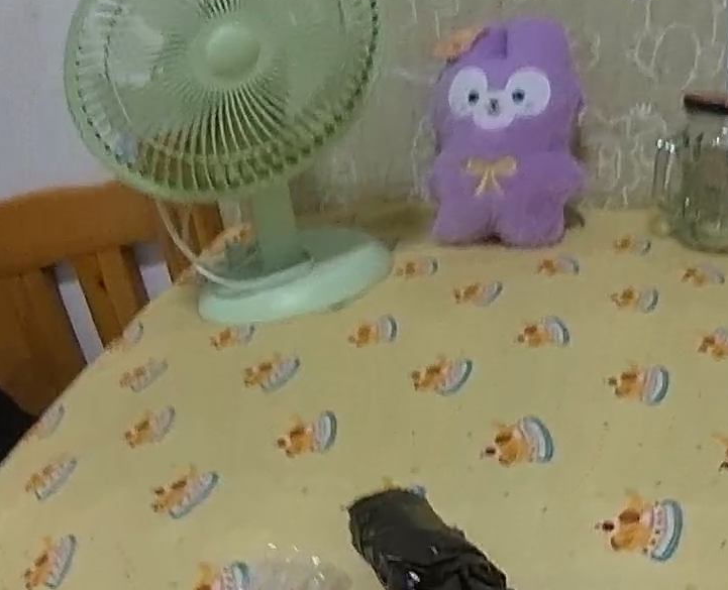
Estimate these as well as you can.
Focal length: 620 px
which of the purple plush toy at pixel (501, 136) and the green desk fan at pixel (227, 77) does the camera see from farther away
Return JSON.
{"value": "purple plush toy"}
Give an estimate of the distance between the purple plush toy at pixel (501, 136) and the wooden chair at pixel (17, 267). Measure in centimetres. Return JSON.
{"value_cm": 69.5}
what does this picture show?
a table with a patterned yellow cover holds a pale green fan, a purple plush toy, a glass jar and a dark, shiny item near the front, with a wooden chair off to the left.
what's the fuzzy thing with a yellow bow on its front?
it's a purple plush toy with white patches around its eyes.
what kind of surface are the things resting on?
they're on a table with a yellow cover printed with little cartoon designs.
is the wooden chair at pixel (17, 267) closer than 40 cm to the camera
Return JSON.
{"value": false}
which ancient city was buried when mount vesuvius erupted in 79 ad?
pompeii was buried, along with nearby towns like herculaneum.
